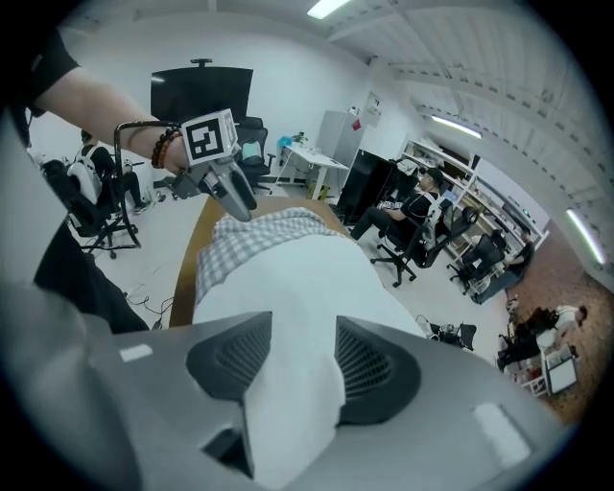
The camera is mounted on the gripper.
Of the two, the spot at (225, 191) and the spot at (429, 195), the farther is the spot at (429, 195).
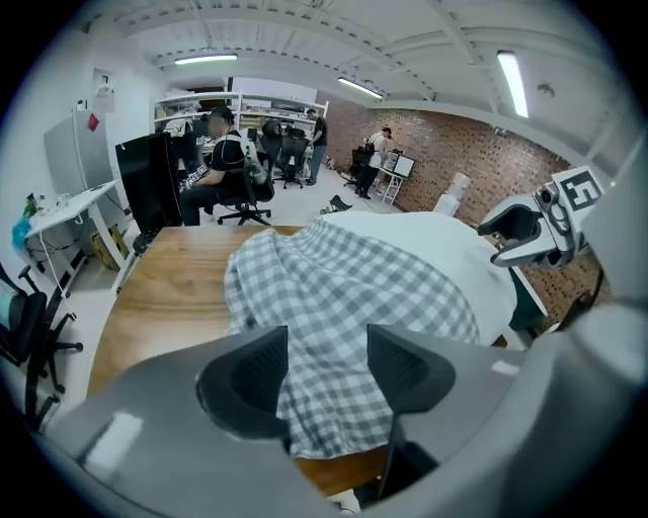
Of the two, the spot at (208, 289) and the spot at (263, 181), the farther is the spot at (263, 181).
